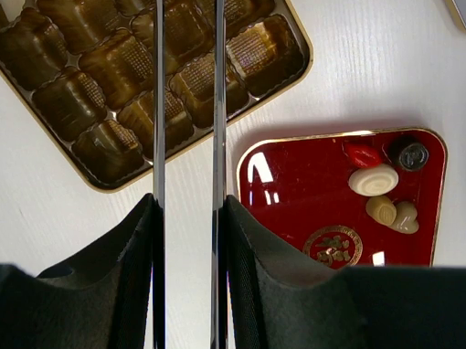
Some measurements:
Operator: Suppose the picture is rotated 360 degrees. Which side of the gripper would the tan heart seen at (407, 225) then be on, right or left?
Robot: right
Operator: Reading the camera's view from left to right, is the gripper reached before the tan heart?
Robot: yes
